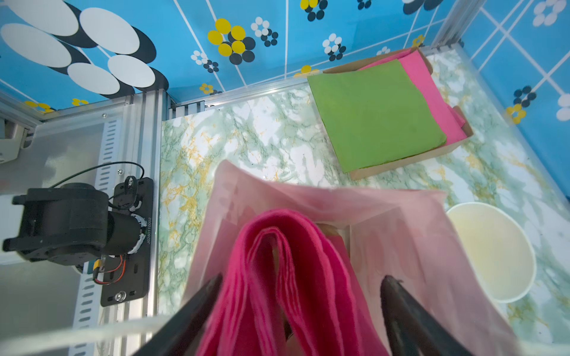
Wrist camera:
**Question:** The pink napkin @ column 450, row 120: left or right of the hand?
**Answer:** In this image, the pink napkin @ column 450, row 120 sits on the gripper's right.

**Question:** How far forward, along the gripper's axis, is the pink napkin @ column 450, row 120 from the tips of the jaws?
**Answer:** The gripper's remaining advance to be level with the pink napkin @ column 450, row 120 is 297 millimetres.

